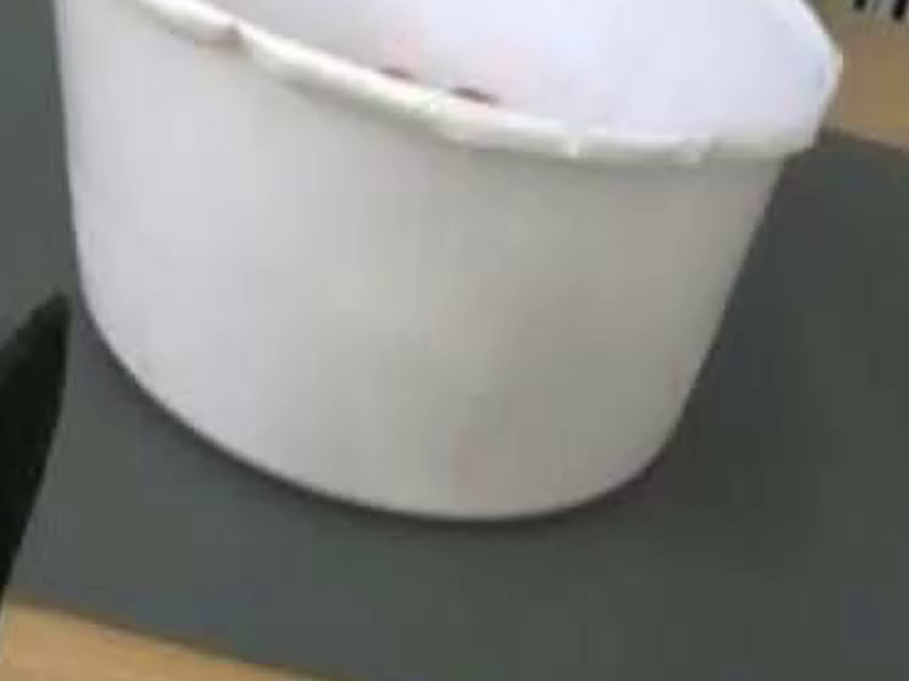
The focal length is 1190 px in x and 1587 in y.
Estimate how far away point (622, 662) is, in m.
0.29
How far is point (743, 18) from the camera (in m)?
0.37
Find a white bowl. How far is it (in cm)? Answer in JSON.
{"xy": [404, 178], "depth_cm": 25.5}
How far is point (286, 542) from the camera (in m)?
0.29
